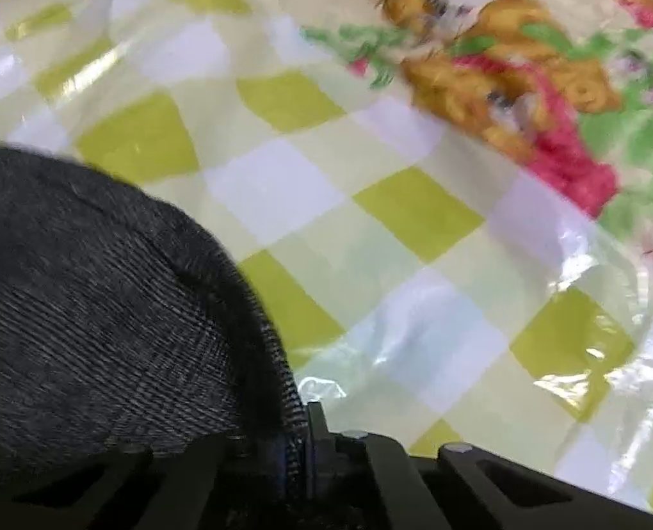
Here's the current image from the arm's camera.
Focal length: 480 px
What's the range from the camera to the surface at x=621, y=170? The depth is 10.4 inches.
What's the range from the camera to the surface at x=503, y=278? The depth is 8.7 inches.
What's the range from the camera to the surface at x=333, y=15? The depth is 14.6 inches.
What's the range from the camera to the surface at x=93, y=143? The depth is 8.0 inches.
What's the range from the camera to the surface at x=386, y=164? The depth is 10.2 inches.
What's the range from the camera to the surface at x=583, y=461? The depth is 6.8 inches.
